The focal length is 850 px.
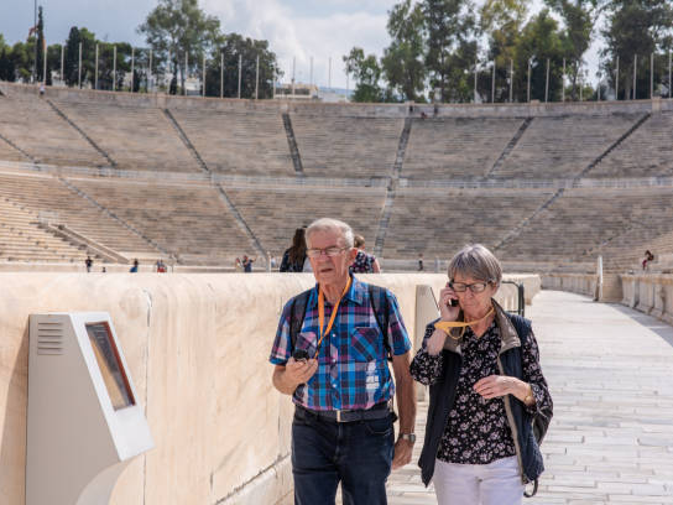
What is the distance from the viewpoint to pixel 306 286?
595 cm

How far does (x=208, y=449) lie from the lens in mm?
4368

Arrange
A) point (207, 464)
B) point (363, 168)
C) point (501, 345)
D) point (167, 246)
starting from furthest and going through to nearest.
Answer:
point (363, 168) → point (167, 246) → point (207, 464) → point (501, 345)

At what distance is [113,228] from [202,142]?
50.5ft

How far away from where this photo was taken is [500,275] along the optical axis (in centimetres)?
357

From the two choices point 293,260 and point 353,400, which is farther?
point 293,260

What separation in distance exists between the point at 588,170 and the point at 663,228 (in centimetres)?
981

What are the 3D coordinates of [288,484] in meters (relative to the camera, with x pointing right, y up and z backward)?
(-0.32, -1.55, -5.66)

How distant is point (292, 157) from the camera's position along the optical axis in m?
59.6

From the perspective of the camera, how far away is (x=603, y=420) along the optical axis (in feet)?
27.6

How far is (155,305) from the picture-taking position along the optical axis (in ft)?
12.2

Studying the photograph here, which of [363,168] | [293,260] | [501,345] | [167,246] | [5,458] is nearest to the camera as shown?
[5,458]

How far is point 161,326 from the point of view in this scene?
3784 millimetres

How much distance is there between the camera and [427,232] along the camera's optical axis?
167 feet

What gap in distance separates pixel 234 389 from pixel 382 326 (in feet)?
4.54

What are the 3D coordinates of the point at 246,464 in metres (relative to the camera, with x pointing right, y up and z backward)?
(-0.53, -1.24, -4.95)

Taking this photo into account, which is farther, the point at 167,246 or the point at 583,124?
the point at 583,124

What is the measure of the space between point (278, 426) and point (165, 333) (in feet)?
6.60

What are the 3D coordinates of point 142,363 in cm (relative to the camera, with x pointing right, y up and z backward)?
(-82, -47, -359)

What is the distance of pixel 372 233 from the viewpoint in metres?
50.8

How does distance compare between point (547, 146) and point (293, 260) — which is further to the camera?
point (547, 146)

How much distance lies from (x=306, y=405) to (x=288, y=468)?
2.17 meters

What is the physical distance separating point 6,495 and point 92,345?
54cm
